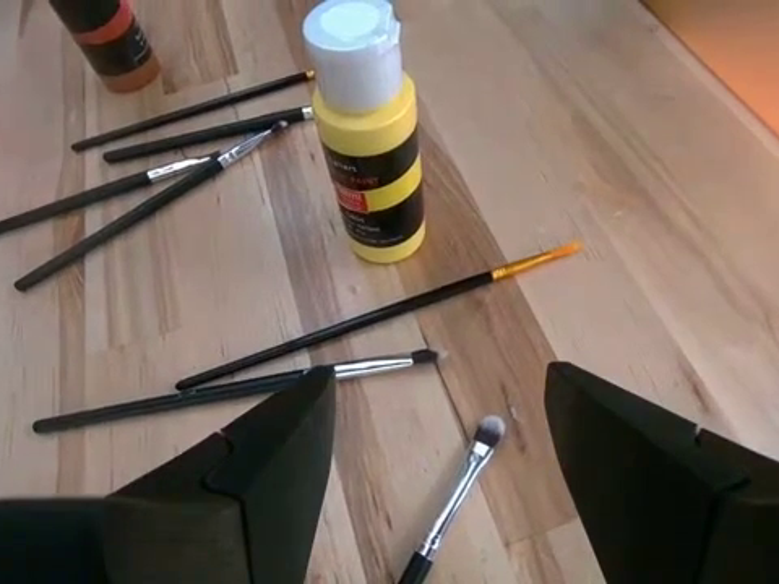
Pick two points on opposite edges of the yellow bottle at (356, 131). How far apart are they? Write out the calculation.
Actual size ≈ 3.1 cm
Endpoints: (320, 136), (416, 124)
Size in the image = √((416 - 320)² + (136 - 124)²) = 97 px
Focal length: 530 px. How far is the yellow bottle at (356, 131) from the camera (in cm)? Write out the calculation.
Distance = focal length × actual size / size in the image = 530 × 3.1 / 97 = 16.9 cm
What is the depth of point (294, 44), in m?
0.308
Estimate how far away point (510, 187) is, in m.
0.239
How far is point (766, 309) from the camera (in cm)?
19.8
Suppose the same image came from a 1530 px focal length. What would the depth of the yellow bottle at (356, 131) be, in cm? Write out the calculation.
Distance = focal length × actual size / size in the image = 1530 × 3.1 / 97 = 48.9 cm
